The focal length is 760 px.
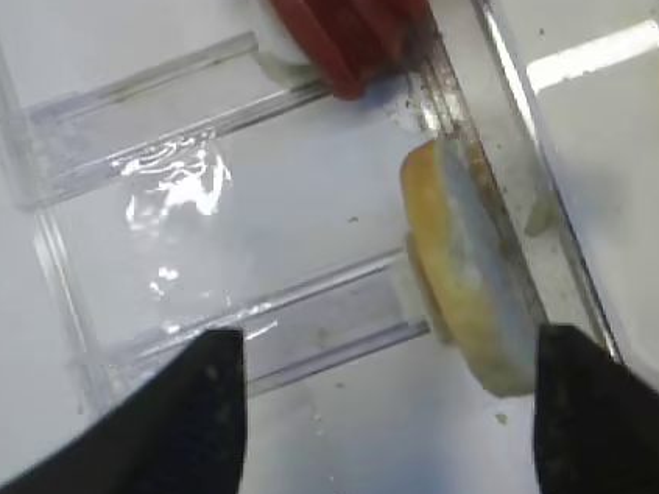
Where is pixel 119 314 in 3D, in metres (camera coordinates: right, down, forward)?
(-0.084, 0.027, 0.317)

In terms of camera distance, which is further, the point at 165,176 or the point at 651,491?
the point at 165,176

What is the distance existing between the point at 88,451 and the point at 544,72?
0.25m

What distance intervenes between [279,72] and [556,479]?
23.2 cm

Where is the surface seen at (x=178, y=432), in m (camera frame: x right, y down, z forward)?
(-0.017, 0.021, 0.090)

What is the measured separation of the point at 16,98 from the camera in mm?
325

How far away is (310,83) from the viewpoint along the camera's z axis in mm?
307

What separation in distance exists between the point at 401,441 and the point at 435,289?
0.11 meters

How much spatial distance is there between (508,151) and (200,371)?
21.8 cm

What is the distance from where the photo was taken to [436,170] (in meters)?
0.22

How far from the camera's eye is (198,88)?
31.4 centimetres

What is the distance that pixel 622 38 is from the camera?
0.938 feet

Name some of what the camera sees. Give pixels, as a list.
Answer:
- shallow metal tray (617, 348)

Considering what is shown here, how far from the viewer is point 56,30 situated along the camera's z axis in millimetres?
323

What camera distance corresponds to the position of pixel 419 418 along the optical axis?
0.30m

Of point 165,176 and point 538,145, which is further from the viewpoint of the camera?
point 165,176

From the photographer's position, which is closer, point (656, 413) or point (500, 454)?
point (656, 413)

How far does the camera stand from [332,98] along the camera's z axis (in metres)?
0.30
